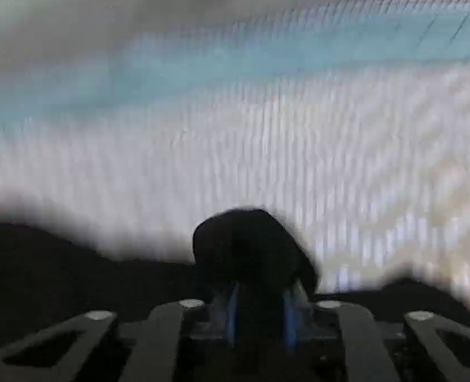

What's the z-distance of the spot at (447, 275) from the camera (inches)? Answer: 7.0
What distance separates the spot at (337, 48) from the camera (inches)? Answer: 14.1
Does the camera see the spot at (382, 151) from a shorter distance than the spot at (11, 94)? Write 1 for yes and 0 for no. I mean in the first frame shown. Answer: 1
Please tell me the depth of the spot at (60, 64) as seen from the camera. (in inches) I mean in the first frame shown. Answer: 18.9
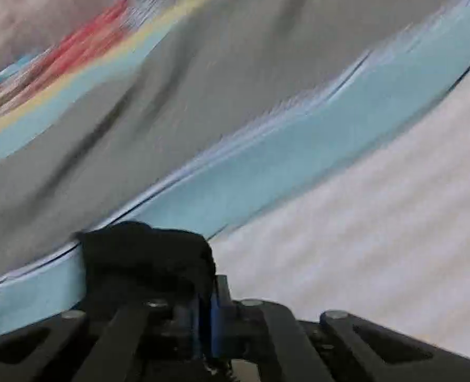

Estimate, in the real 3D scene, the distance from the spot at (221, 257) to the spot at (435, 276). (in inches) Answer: 5.8
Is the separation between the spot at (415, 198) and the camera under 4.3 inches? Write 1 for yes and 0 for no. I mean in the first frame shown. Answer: 0
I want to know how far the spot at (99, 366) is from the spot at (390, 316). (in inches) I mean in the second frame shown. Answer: 6.1
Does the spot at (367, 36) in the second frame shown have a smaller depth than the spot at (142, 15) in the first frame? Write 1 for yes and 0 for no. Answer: 1
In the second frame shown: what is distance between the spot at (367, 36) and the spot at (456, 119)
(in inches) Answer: 6.0
